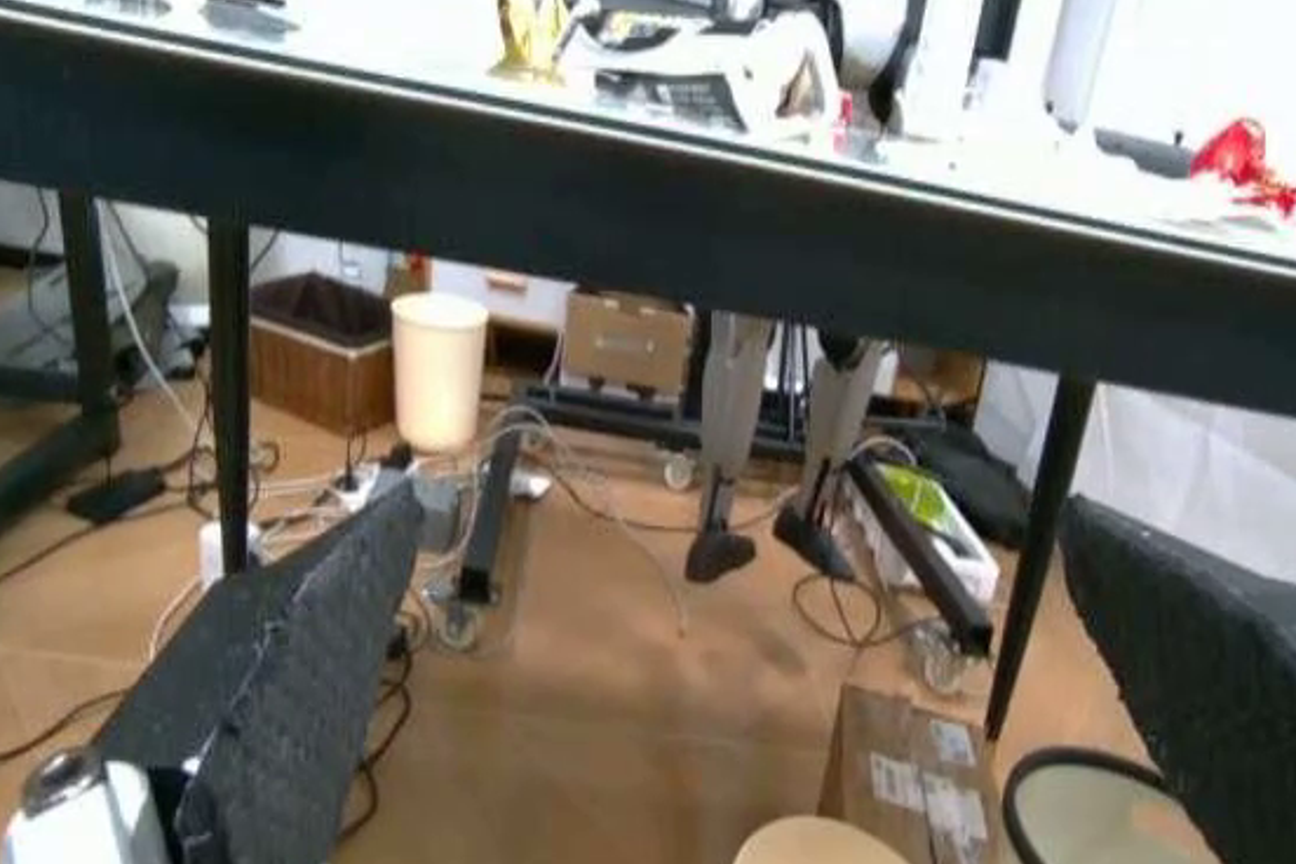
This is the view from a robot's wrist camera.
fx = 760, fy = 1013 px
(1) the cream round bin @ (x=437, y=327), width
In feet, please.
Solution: 0.7
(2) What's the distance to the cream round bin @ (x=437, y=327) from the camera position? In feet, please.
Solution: 6.1
